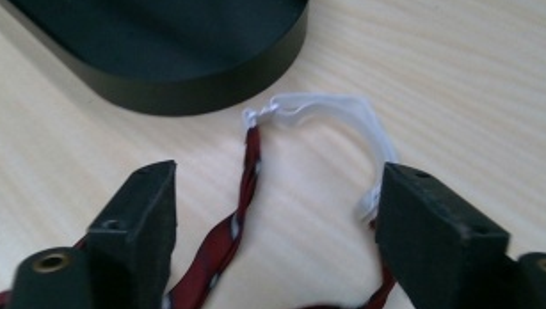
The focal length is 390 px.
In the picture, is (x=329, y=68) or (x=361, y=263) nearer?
(x=361, y=263)

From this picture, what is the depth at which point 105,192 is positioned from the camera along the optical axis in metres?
0.182

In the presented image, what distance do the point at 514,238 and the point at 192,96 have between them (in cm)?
16.0

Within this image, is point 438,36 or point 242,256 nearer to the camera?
point 242,256

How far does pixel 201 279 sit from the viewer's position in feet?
0.516

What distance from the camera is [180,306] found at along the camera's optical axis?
153 millimetres

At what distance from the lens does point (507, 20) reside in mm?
249

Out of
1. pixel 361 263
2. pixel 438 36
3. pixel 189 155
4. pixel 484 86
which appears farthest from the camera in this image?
pixel 438 36

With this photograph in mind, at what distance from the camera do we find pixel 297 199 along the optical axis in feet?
0.600

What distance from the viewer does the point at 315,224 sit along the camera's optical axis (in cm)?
17.6

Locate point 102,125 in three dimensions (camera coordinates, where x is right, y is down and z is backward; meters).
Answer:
(-0.093, -0.016, -0.203)

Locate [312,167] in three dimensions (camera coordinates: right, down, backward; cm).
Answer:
(1.9, 0.7, -19.2)

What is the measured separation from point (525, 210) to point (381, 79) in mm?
94

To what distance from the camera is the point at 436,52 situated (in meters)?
0.234

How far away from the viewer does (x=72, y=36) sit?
0.236 metres

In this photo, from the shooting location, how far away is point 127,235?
6.3 centimetres

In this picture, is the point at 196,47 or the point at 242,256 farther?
the point at 196,47

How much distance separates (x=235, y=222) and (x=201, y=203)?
0.069 feet

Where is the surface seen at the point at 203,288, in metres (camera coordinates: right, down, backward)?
(-0.029, 0.055, -0.157)

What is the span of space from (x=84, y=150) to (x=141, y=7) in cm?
11.0

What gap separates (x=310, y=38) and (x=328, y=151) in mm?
82

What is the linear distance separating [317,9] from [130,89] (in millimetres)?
133

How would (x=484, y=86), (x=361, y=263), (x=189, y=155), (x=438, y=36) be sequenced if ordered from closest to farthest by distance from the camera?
(x=361, y=263) < (x=189, y=155) < (x=484, y=86) < (x=438, y=36)
